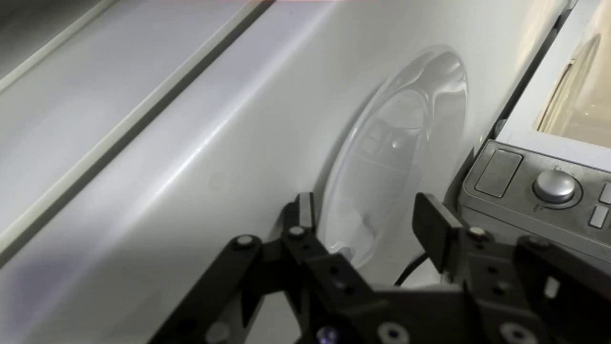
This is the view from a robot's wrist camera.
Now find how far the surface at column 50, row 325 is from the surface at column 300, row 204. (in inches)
3.8 in

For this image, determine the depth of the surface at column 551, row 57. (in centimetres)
45.4 cm

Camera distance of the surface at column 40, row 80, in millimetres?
226 mm

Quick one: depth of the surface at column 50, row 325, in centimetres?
9.6 cm

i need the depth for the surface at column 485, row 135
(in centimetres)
40.2 cm

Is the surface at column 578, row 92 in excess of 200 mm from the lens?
Yes

